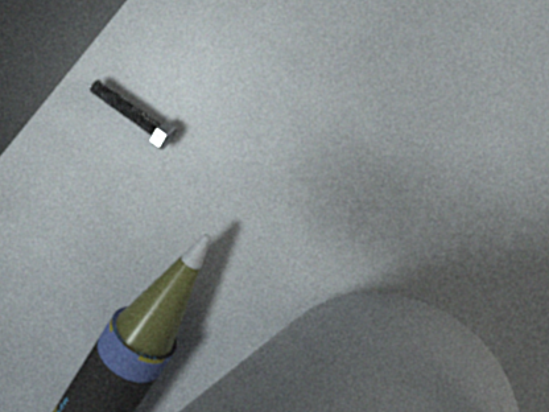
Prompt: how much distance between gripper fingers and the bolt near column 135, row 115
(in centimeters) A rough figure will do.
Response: 9

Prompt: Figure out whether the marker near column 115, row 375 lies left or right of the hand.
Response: left

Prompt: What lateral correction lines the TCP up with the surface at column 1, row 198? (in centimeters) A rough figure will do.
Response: left by 7

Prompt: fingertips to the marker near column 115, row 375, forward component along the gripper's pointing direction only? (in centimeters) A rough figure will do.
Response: 5

